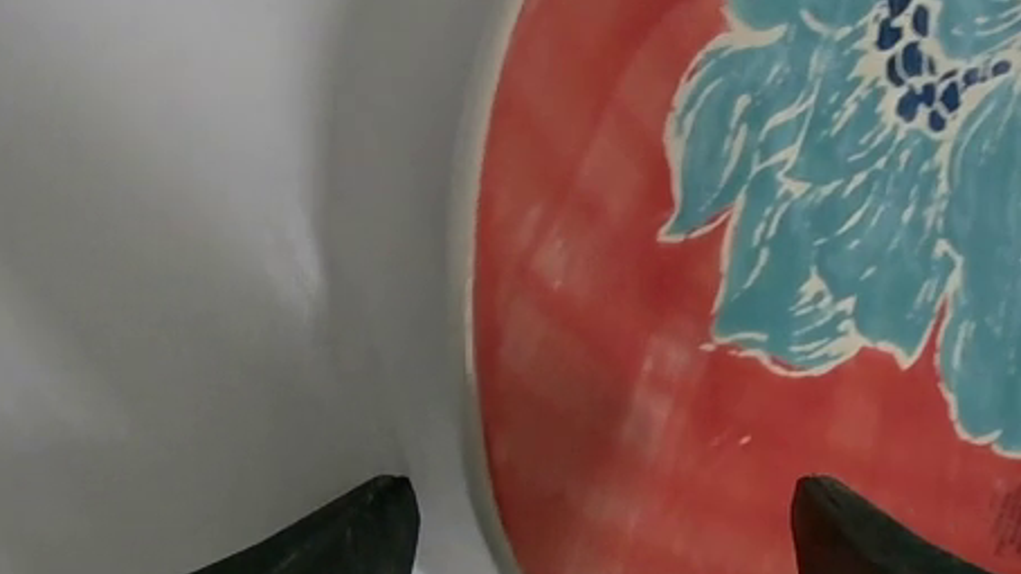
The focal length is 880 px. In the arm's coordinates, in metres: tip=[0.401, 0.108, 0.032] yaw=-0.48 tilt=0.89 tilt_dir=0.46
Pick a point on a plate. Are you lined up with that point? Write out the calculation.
Plate: pixel (821, 156)
Going straight down, the gripper lands at: (597, 491)
Offset right in the image ≈ 0.058 m
Offset up in the image ≈ 0.057 m
Image right, in the arm's axes = (cos(yaw), sin(yaw)) = (cos(-0.48), sin(-0.48)) = (0.887, -0.462)
Image up, in the arm's axes = (-sin(yaw), cos(yaw)) = (0.462, 0.887)
Move = offset right · image right + offset up · image up = 0.058 · (0.887, -0.462) + 0.057 · (0.462, 0.887) = (0.078, 0.024) m
Goal = tip + move = (0.401, 0.108) + (0.078, 0.024) = (0.479, 0.132) m
Length of the move = √(0.078² + 0.024²) = 0.082 m
Lined up (within 0.02 m)? 0.082 ≥ 0.02, so no
